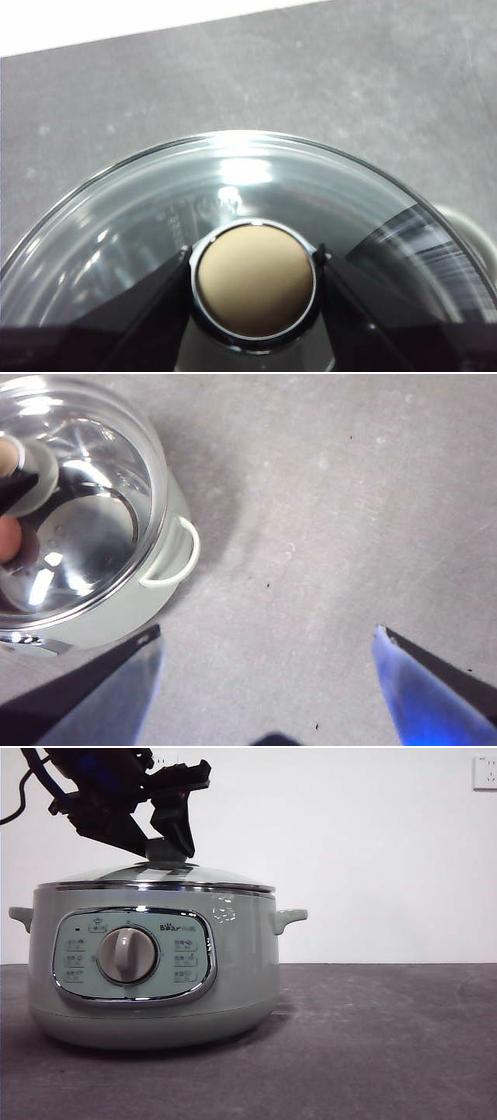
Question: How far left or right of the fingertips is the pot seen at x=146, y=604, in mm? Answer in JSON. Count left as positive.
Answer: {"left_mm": 122}

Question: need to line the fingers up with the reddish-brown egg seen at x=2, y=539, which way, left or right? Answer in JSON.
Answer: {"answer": "left"}

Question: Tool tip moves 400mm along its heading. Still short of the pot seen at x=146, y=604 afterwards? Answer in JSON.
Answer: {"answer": false}

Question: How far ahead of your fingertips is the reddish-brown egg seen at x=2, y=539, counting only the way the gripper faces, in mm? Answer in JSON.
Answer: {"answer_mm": 263}

